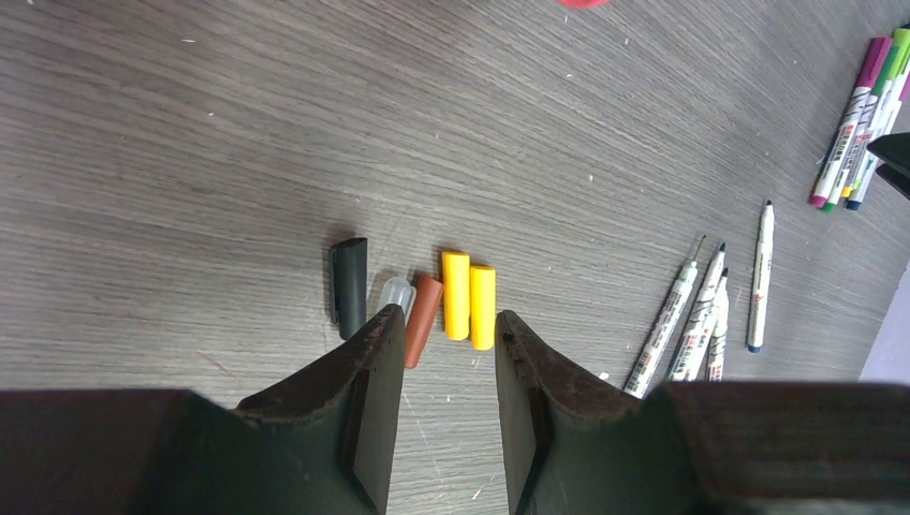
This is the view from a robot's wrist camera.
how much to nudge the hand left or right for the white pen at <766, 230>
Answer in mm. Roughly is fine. My estimate is 242 millimeters right.
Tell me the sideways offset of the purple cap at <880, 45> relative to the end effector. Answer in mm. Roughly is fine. Maybe 339 millimeters right.
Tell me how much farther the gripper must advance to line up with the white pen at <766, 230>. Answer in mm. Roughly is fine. 162 millimeters or so.
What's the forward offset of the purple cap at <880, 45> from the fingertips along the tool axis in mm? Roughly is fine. 281 millimeters.
